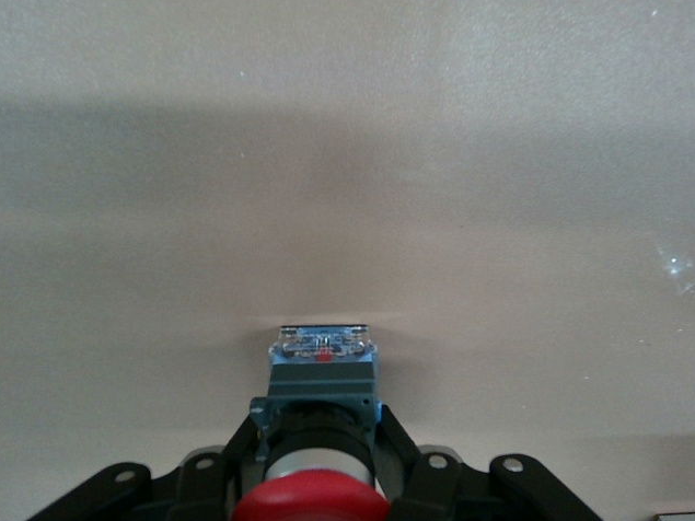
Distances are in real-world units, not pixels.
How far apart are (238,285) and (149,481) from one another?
65mm

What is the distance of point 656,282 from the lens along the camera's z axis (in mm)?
160

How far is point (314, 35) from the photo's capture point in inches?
4.90

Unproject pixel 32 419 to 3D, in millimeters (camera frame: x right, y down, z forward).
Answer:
(-124, 63, 165)

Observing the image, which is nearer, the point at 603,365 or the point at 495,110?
the point at 495,110

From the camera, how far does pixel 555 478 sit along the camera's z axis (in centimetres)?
10.2

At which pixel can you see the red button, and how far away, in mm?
(314, 504), 92 mm

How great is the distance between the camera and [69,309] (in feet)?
0.49

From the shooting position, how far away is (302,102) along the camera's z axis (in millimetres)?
131

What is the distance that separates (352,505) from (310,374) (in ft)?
0.15

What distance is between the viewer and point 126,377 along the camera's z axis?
0.16 meters

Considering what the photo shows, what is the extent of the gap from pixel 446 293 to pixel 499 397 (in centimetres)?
5.5

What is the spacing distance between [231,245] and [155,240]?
0.99 inches

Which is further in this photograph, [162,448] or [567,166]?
[162,448]

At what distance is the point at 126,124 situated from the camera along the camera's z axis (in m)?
0.13

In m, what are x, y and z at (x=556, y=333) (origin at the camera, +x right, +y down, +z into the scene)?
(0.082, 0.029, 0.165)

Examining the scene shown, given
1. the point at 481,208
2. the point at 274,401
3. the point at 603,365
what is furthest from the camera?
the point at 603,365

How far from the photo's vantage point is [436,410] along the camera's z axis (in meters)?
0.17
